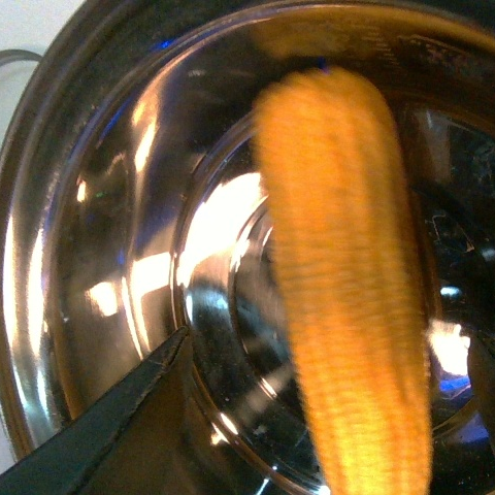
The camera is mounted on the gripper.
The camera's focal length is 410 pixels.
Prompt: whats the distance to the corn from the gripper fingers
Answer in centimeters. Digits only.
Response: 5.8

